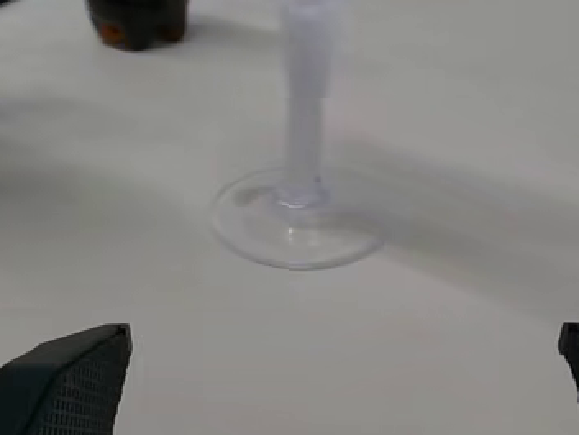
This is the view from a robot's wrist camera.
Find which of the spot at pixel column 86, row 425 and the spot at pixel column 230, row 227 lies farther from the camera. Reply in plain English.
Of the spot at pixel column 86, row 425 and the spot at pixel column 230, row 227, the one with the larger depth is the spot at pixel column 230, row 227.
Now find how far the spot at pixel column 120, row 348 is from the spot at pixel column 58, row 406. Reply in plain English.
distance from the spot at pixel column 58, row 406 to the spot at pixel column 120, row 348 is roughly 2.6cm
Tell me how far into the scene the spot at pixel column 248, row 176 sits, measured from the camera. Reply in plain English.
From the viewpoint of this photo, the spot at pixel column 248, row 176 is 28.7cm away.
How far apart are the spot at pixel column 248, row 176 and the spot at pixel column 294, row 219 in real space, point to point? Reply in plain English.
Taking depth into account, the spot at pixel column 248, row 176 and the spot at pixel column 294, row 219 are 3.8cm apart.
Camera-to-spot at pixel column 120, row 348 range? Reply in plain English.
From the lens, the spot at pixel column 120, row 348 is about 9.6cm away.
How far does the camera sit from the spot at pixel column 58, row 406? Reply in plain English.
The spot at pixel column 58, row 406 sits 7.0cm from the camera.
